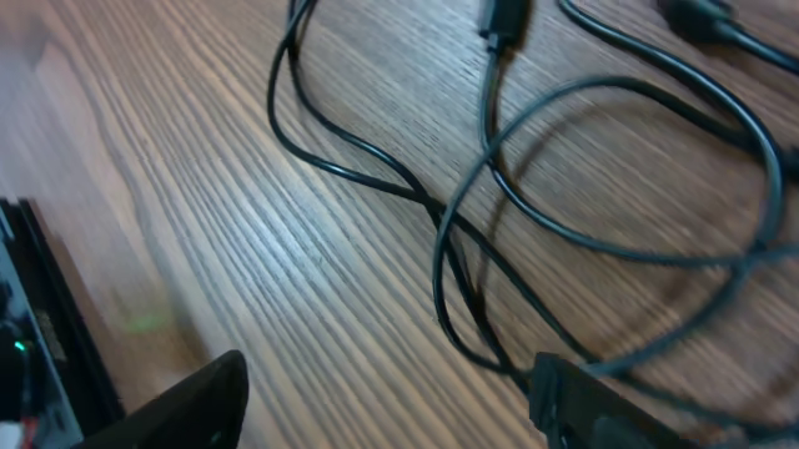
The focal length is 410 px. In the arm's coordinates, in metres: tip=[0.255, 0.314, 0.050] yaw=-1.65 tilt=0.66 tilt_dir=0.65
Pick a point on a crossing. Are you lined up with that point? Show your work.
Crossing: pixel (443, 225)
Spot straight below the gripper: (471, 325)
Gap right in the image ≈ -0.006 m
Gap up in the image ≈ 0.037 m
Image right, in the arm's axes = (cos(yaw), sin(yaw)) = (cos(-1.65), sin(-1.65)) = (-0.079, -0.997)
Image up, in the arm's axes = (-sin(yaw), cos(yaw)) = (0.997, -0.079)
Move = gap right * image right + gap up * image up = -0.006 * (-0.079, -0.997) + 0.037 * (0.997, -0.079) = (0.037, 0.003) m
New position = tip + move = (0.255, 0.314) + (0.037, 0.003) = (0.292, 0.317) m
Length of the move = sqrt(0.037^2 + 0.003^2) = 0.037 m
Lined up (within 0.02 m)? 0.037 >= 0.02, so no
